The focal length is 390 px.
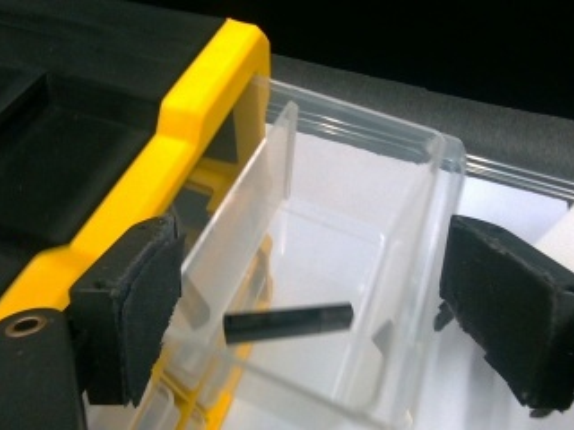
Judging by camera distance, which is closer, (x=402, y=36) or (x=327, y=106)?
(x=327, y=106)

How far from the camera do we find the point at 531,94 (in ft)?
4.23

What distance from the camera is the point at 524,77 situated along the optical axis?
124.8 centimetres

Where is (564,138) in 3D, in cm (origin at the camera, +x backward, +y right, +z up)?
(-135.8, 95.8, 26.4)

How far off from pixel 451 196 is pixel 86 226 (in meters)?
0.13

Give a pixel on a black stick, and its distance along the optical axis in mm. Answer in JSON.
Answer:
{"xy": [287, 323], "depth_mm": 189}

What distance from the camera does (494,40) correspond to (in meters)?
1.17

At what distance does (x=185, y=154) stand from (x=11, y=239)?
6.1 centimetres

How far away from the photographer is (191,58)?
15.6 cm

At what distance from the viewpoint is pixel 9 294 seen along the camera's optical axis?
9.8 centimetres

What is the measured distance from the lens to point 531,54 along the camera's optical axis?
1.18 m

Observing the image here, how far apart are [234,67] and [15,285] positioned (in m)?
0.11

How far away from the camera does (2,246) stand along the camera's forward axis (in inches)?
4.12

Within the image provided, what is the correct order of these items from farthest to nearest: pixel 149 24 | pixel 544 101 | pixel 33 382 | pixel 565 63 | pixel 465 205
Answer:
pixel 544 101
pixel 565 63
pixel 465 205
pixel 149 24
pixel 33 382

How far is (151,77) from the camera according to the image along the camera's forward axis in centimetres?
14.8

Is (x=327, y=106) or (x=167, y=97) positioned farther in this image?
(x=327, y=106)

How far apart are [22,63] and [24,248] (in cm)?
9.0

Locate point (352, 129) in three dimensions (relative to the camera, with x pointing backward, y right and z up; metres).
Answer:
(-0.180, 0.030, 0.039)
